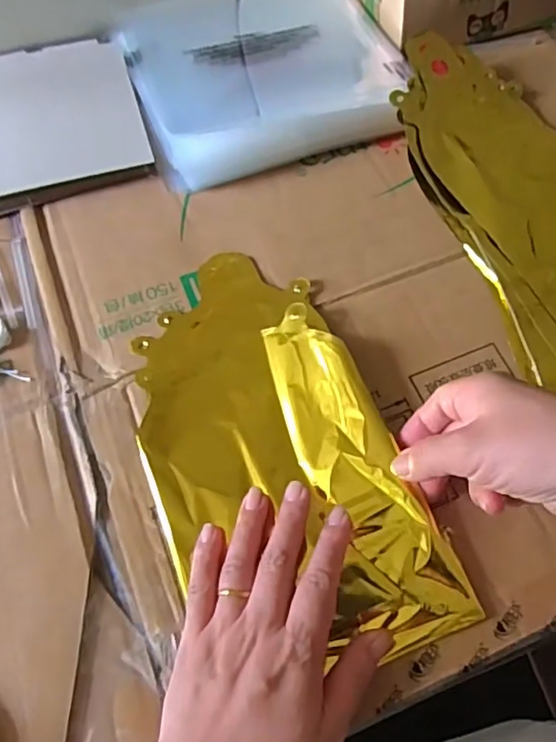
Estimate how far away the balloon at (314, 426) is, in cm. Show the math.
Endpoints: (201, 267), (405, 655)
True size ≈ 27.2 cm
Size in the image = sqrt((405 - 201)^2 + (655 - 267)^2) = 438 px
Focal length ≈ 590 px
Depth = focal length * true size / size in the image = 590 * 27.2 / 438 = 36.6 cm
